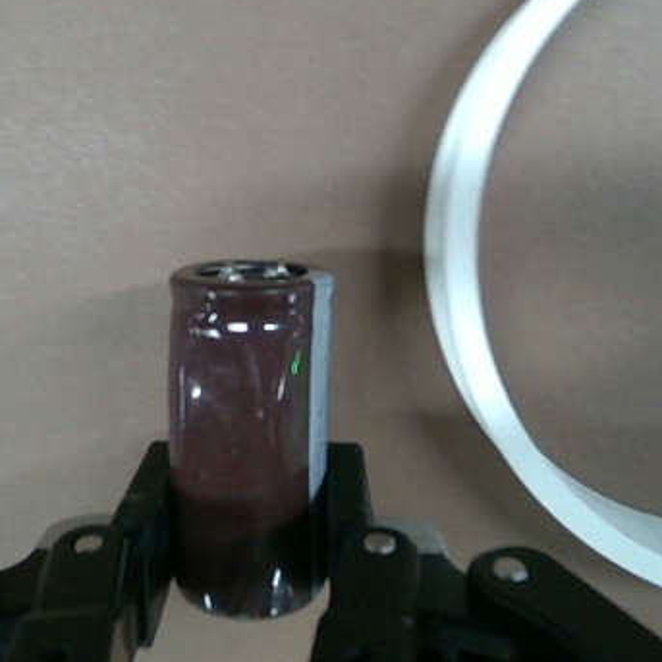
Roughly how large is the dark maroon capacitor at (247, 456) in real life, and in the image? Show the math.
True span ≈ 6.3 cm
Edge pixels: (243, 616), (252, 261)
Span in pixels = √((252 − 243)² + (616 − 261)²) = 355 px
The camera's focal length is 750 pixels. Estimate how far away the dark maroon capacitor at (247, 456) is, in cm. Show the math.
Depth = focal length × true span / span in pixels = 750 × 6.3 / 355 = 13.3 cm
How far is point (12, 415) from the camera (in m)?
0.19
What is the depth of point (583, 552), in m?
0.19
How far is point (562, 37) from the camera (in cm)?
18.2
